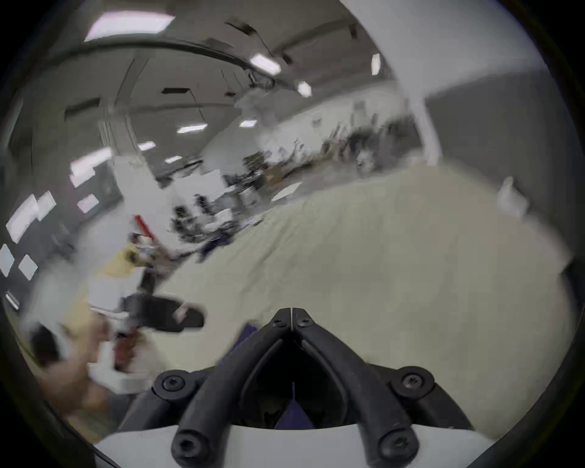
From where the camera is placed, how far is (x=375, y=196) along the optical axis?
24.08 inches

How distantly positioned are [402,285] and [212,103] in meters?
8.086

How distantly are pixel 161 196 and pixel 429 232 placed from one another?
5.416m

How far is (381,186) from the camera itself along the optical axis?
26.32 inches

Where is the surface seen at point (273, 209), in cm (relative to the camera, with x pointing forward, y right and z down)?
(127.1, -14.2, -18.2)

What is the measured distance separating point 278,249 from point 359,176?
8.289 feet

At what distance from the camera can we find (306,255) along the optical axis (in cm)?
52.4

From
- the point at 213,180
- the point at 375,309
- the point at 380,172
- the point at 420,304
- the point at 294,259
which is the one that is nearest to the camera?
the point at 420,304

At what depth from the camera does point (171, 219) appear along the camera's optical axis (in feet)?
13.243

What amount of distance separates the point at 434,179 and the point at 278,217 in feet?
2.730

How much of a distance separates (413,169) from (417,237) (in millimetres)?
516

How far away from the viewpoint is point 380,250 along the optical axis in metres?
0.373

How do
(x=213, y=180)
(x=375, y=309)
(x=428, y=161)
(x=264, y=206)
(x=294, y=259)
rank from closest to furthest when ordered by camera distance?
(x=375, y=309)
(x=294, y=259)
(x=428, y=161)
(x=264, y=206)
(x=213, y=180)

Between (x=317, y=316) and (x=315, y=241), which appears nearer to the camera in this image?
(x=317, y=316)

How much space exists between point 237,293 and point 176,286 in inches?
33.11

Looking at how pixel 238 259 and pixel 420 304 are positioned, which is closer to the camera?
pixel 420 304

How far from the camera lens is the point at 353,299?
0.306 metres

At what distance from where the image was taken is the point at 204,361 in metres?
0.341

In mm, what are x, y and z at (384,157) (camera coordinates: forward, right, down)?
(2596, 1639, -1368)

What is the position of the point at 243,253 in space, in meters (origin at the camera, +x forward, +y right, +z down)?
(0.828, -0.241, 0.095)

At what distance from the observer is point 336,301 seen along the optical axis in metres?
0.324

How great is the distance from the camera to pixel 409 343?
0.178 meters

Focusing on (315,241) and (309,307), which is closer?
(309,307)
